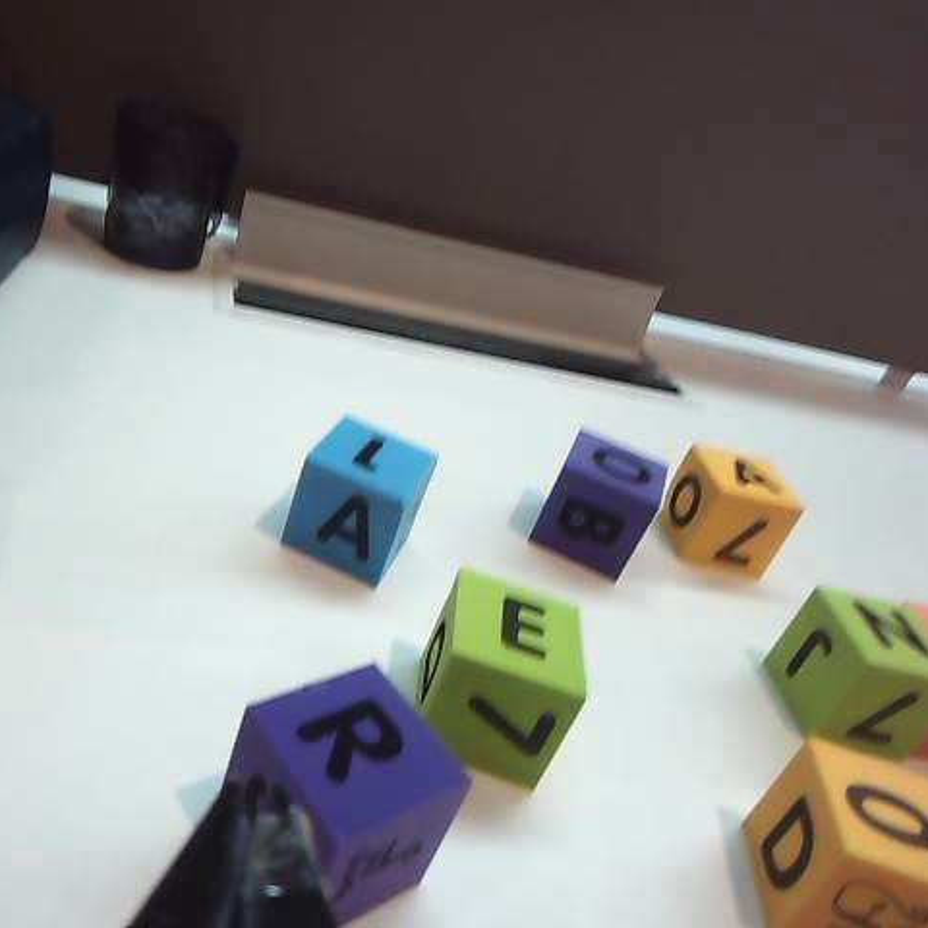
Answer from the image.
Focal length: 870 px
Q1. If this picture were rotated 180 degrees, would the purple block at pixel (602, 503) end up to the right or left of the blue cube at pixel (362, 484)?
A1. left

Q2. To move the view from the blue cube at pixel (362, 484) over to the purple block at pixel (602, 503), should the frame pan left or right?
A2. right

